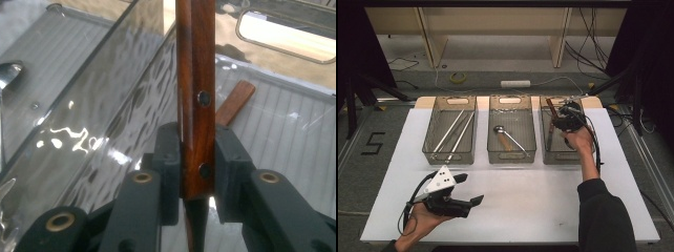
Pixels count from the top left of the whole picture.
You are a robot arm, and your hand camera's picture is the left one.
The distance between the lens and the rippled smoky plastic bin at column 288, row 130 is 19.6 cm.
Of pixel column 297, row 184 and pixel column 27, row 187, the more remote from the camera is pixel column 297, row 184.
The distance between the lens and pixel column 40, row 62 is 23.5 cm.
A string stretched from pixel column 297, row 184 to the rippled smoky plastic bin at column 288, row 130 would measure 4.7 cm.
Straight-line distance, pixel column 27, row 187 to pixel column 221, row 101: 16.3 cm.
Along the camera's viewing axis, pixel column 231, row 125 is 19.9 cm out.
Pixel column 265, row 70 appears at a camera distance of 22.2 cm.
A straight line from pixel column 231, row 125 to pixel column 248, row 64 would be 7.1 cm long.
